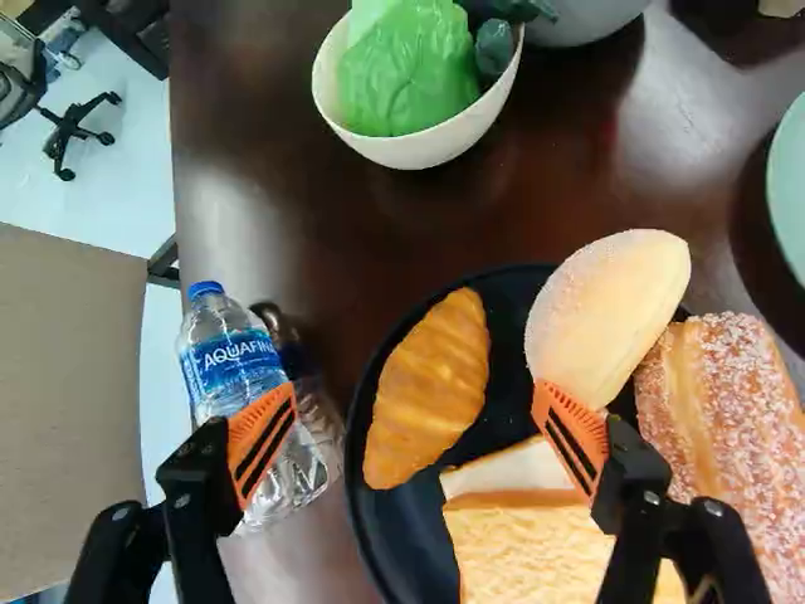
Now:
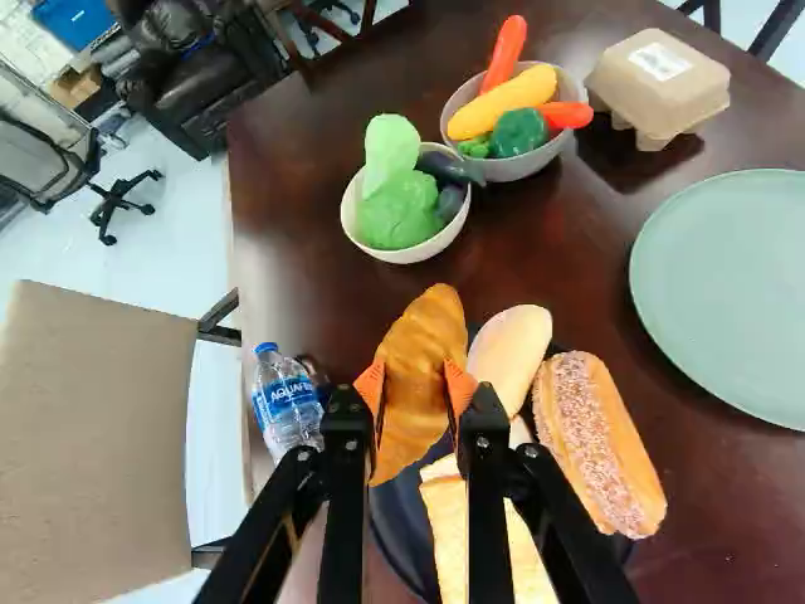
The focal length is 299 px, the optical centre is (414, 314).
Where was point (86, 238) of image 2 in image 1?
[41, 173]
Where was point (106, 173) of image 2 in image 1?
[59, 96]
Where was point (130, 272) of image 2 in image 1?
[90, 211]
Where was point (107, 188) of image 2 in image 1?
[60, 114]
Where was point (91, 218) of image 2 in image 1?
[45, 149]
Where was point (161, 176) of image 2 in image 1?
[120, 100]
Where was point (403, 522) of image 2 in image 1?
[403, 543]
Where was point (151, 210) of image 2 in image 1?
[110, 140]
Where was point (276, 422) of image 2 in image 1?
[212, 398]
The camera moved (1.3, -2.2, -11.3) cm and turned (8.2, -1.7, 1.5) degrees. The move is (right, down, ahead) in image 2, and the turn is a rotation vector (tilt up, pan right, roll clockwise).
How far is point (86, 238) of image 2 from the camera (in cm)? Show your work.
Match in image 1: (41, 173)
Lens distortion: too large to triangulate
Estimated depth ≈ 223.2 cm
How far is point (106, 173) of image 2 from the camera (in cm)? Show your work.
Match in image 1: (59, 96)
Lens distortion: too large to triangulate
Estimated depth ≈ 255.8 cm
